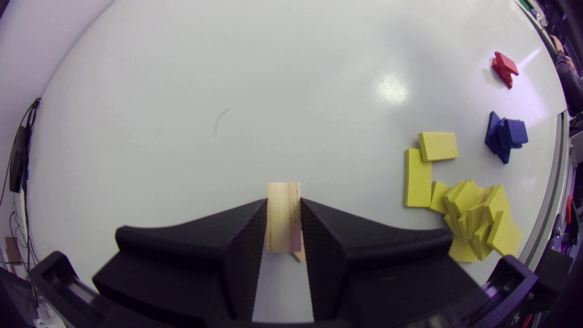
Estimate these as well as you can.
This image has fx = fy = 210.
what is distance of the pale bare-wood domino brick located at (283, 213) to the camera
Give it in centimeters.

Depth: 14 cm.

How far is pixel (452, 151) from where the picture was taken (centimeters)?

It's about 12 cm away.

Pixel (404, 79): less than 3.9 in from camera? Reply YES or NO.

NO

